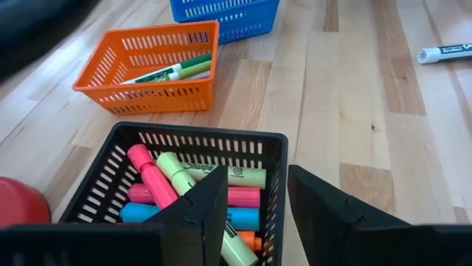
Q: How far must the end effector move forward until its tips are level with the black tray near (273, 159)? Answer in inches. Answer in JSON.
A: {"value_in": 3.5}
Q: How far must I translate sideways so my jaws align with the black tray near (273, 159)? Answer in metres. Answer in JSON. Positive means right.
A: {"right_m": 0.020}
